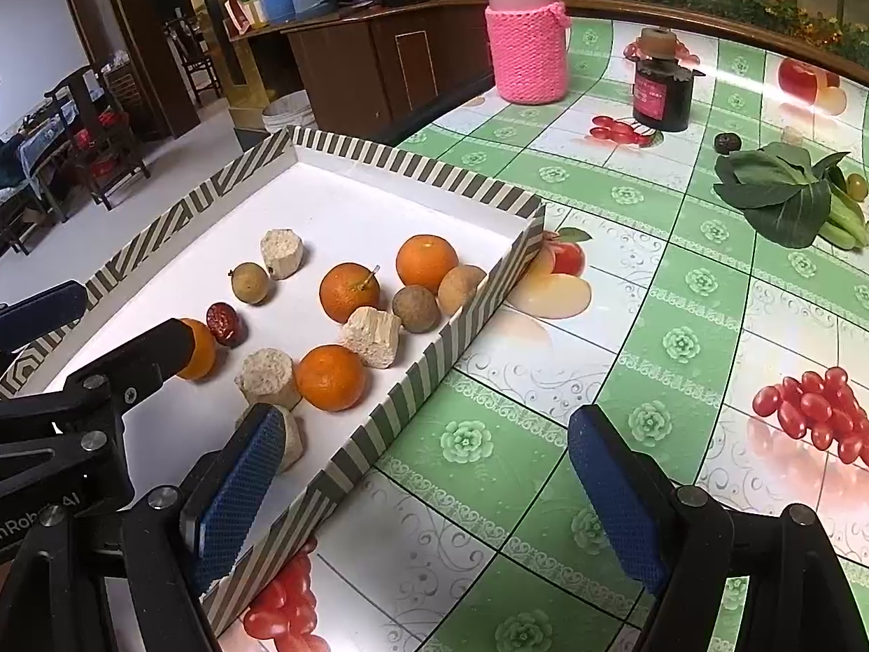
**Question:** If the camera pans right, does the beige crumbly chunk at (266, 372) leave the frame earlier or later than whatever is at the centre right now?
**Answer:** earlier

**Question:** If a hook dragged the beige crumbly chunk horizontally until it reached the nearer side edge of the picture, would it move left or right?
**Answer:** left

